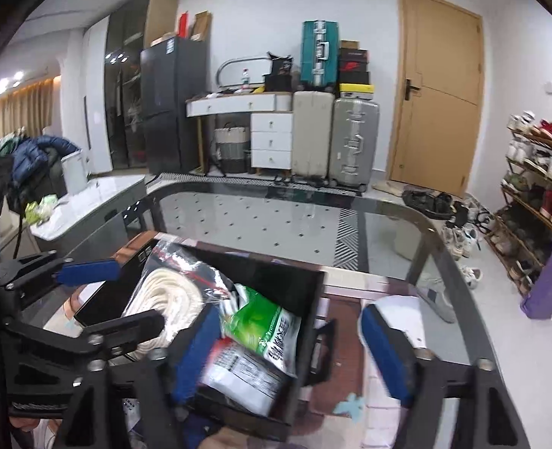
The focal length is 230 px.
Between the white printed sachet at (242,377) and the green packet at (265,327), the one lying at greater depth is the green packet.
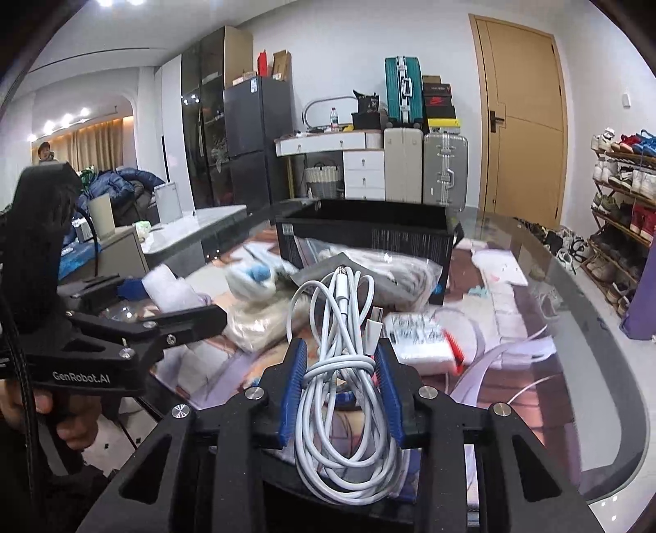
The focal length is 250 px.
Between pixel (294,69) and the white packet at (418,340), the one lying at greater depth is pixel (294,69).
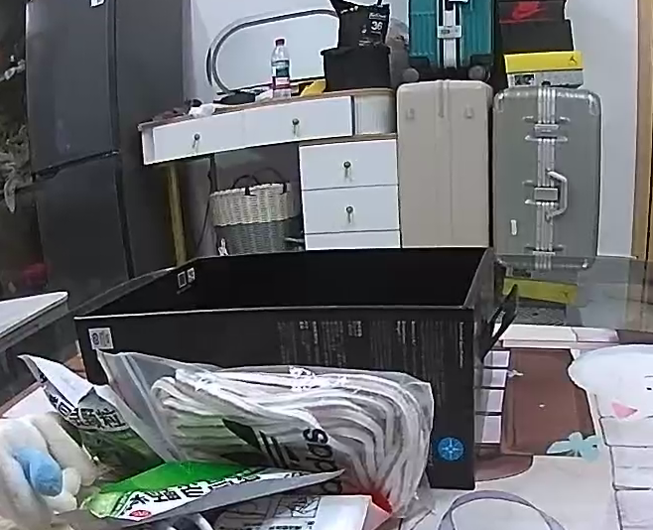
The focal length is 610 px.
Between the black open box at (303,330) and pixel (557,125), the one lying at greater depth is pixel (557,125).
